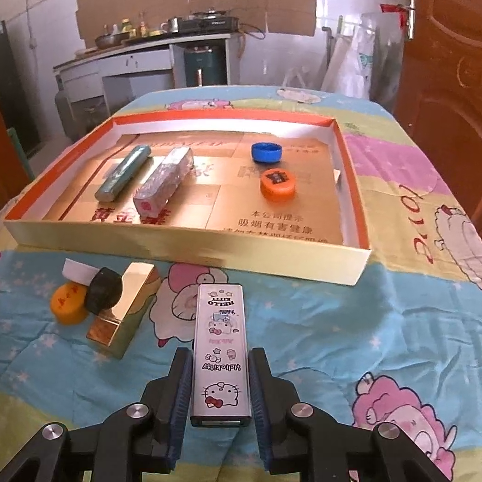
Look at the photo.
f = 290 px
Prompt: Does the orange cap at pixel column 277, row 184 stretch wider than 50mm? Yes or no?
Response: No.

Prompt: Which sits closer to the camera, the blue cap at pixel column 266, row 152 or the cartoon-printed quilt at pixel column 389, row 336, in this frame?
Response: The cartoon-printed quilt is nearer the lens.

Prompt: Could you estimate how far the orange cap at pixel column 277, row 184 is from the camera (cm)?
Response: The orange cap at pixel column 277, row 184 sits about 22cm away.

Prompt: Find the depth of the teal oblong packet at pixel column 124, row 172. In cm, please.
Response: The depth is 25cm.

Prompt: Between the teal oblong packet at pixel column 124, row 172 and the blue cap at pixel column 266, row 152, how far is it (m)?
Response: I get 0.14m.

